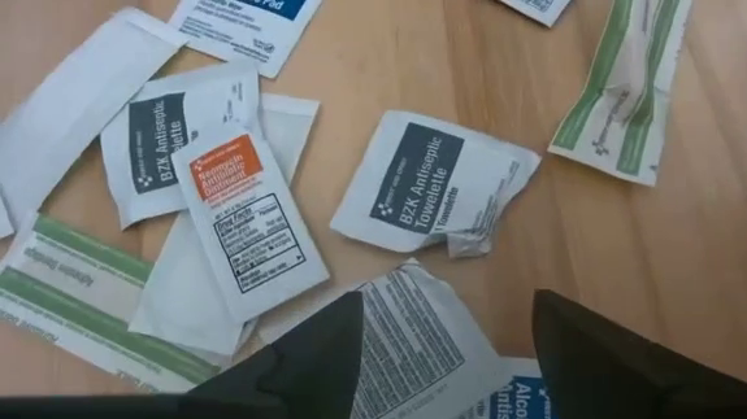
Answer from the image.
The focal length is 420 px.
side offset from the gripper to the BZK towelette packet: Left: 3 mm.
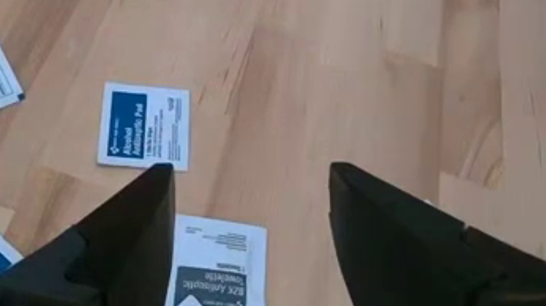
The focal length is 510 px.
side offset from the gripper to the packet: Left: 47 mm.
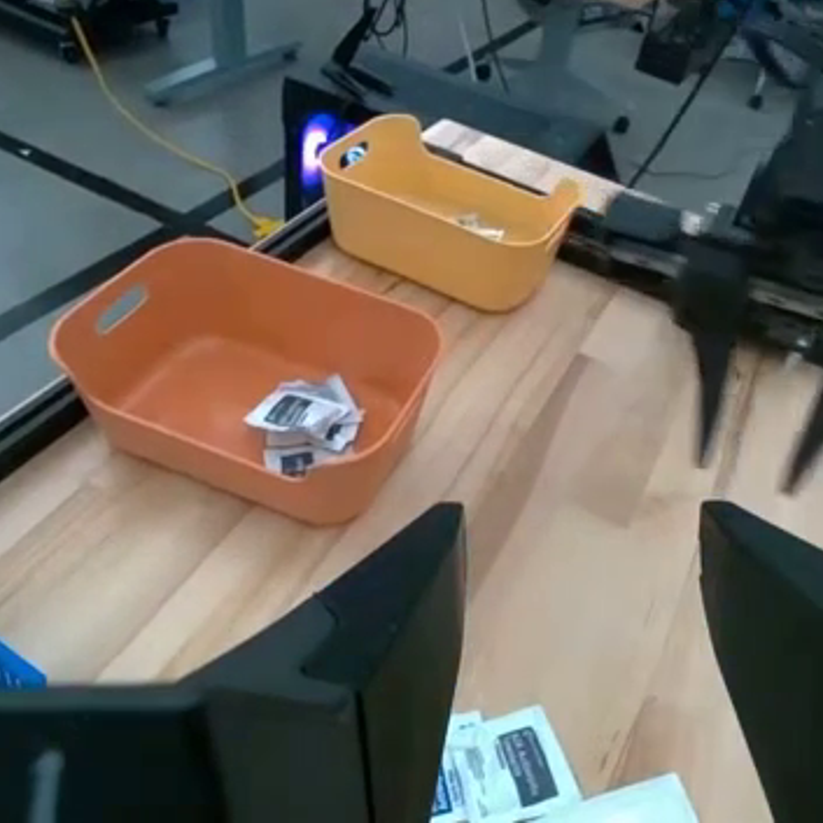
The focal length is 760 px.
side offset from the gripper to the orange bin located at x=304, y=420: Left: 149 mm.
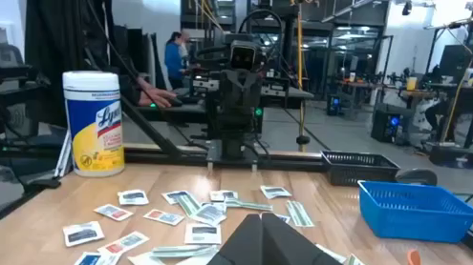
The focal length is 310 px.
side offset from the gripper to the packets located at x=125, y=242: Left: 160 mm.
